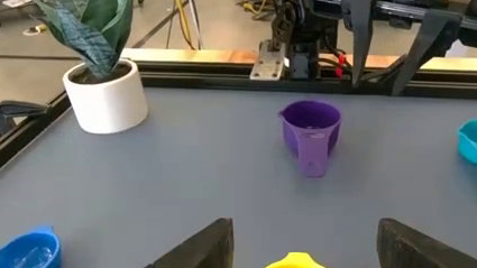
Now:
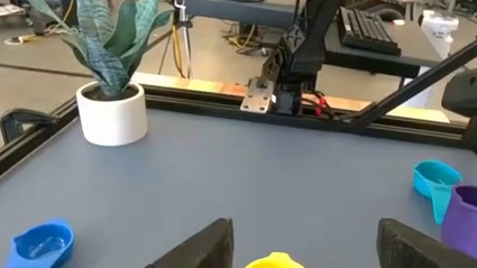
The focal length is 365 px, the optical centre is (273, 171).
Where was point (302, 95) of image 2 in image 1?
[319, 55]
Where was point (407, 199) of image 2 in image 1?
[453, 169]
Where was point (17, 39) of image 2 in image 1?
[34, 29]
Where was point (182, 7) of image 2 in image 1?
out of view
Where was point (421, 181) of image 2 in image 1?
[468, 145]
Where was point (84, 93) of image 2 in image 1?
[73, 77]
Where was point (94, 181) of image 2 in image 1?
[89, 175]
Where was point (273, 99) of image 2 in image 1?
[286, 63]
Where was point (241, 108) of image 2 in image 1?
[251, 77]
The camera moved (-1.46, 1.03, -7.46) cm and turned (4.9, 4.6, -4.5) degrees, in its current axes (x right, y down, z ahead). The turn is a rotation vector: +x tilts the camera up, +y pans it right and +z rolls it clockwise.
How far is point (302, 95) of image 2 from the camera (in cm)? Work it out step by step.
Match in image 1: (319, 55)
Lens distortion: small
With the camera's turn undone = (319, 55) rotated by (-4.9, -4.6, 4.5) degrees = (296, 92)
Parallax in x = 296 − 302 = -6 px, too small to triangulate
Depth ≈ 69.2 cm
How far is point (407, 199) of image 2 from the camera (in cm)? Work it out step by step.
Match in image 1: (453, 169)
Lens distortion: small
With the camera's turn undone = (453, 169) rotated by (-4.9, -4.6, 4.5) degrees = (417, 212)
Parallax in y = 212 − 199 = 13 px
Pixels from centre = 212 − 171 = 41 px
Depth = (focal length × move down − pixels from centre × move ahead) ÷ parallax = (365 × 1.03 − 41 × (-7.46)) ÷ 13 = (375.95 − (-305.86)) ÷ 13 = 681.81 ÷ 13 = 52.4 cm
